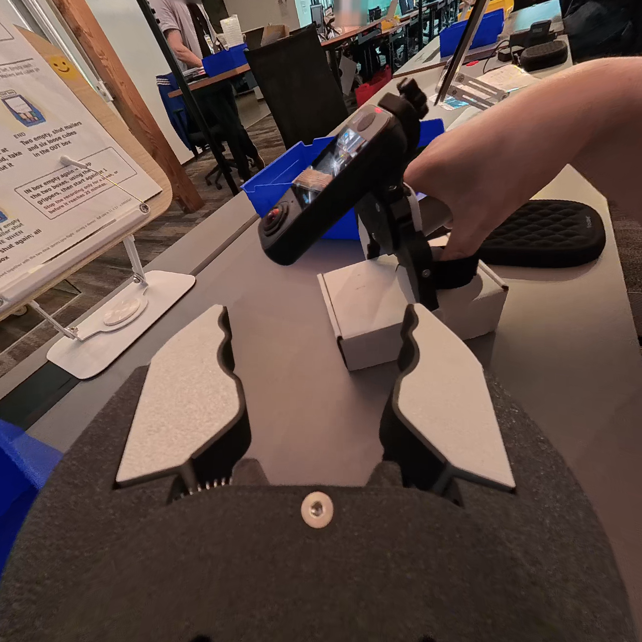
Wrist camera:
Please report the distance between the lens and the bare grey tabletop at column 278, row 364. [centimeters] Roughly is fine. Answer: Approximately 31 cm.
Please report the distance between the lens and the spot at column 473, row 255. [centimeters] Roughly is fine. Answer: Approximately 20 cm.
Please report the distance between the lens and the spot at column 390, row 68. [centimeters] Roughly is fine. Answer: Approximately 447 cm.
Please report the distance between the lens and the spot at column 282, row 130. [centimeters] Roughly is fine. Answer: Approximately 126 cm.
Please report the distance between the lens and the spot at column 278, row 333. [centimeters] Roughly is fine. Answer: Approximately 34 cm.
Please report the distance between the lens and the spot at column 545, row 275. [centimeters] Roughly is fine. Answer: Approximately 30 cm.
